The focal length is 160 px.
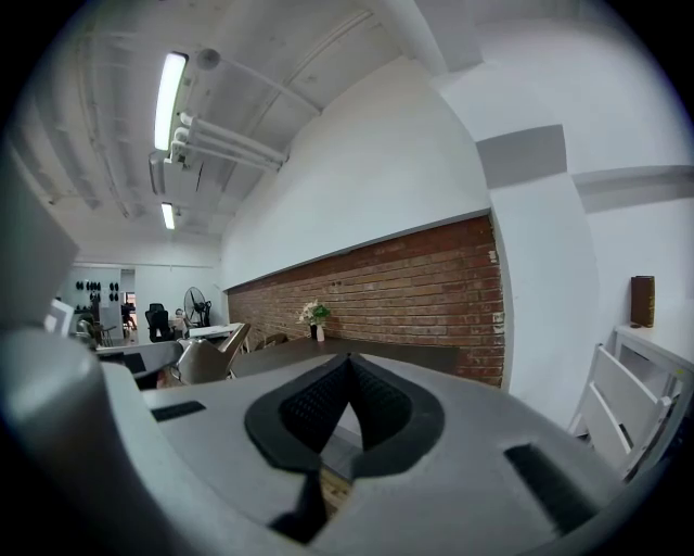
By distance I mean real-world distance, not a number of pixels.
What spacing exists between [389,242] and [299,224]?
887mm

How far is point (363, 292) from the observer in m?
1.166

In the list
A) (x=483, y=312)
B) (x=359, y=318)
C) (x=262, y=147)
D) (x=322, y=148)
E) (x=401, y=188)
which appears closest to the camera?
(x=483, y=312)

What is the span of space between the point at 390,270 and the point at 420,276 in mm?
194

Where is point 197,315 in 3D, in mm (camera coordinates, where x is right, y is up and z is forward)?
(-3641, -1065, 3057)

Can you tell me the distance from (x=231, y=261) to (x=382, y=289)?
3568 mm

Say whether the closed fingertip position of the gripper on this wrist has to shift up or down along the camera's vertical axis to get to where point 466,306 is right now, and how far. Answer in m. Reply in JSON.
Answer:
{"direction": "down", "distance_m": 0.133}

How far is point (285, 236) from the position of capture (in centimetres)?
163.5

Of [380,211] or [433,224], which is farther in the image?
[380,211]

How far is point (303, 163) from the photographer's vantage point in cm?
150.5

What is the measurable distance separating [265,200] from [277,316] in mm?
1634

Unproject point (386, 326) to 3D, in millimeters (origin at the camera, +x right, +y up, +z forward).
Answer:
(254, -365, 1040)

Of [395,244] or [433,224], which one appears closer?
[433,224]

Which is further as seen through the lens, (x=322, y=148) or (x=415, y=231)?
(x=322, y=148)

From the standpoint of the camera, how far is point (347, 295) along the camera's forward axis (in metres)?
1.263

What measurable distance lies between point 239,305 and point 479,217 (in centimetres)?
423.4

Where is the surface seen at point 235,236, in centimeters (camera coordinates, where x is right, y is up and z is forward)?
(-241.6, 75.7, 306.7)

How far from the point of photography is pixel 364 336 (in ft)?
3.764

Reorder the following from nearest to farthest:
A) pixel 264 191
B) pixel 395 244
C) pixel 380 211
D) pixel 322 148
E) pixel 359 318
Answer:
pixel 380 211 → pixel 395 244 → pixel 359 318 → pixel 322 148 → pixel 264 191

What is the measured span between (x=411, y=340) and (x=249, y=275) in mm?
2442

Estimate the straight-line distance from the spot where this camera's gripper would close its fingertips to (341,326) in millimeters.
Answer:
1253

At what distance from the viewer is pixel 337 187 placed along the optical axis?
1.167 meters

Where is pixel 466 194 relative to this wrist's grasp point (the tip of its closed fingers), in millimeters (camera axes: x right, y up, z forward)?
(570, 417, 530)

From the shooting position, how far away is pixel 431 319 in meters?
0.861

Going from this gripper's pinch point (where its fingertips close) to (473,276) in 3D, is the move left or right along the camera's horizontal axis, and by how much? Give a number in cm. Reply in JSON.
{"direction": "right", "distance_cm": 65.4}

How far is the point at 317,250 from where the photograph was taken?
4.267ft

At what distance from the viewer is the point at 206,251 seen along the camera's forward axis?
12.659 ft
